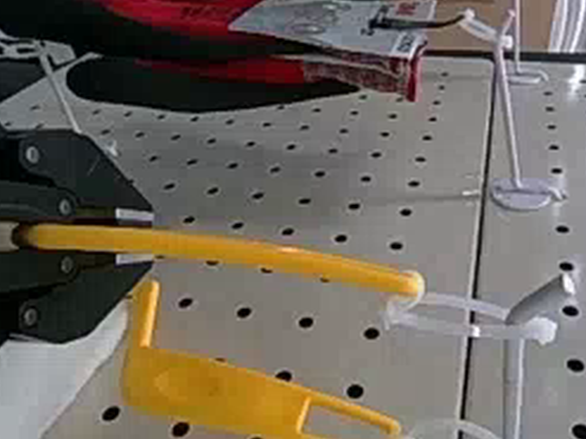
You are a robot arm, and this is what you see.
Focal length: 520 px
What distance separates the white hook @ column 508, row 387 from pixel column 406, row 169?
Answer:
21.4 centimeters
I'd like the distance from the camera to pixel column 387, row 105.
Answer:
39.0 centimeters
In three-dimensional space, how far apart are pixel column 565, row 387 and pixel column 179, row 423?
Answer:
14.5 centimeters
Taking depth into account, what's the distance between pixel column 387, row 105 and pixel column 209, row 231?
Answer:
18.2 centimeters
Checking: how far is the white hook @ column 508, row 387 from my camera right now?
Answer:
11.5 centimeters
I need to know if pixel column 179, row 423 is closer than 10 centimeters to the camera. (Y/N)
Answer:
N
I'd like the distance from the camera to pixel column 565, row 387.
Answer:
18.1 centimeters
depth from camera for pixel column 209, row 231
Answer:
28.7 centimeters
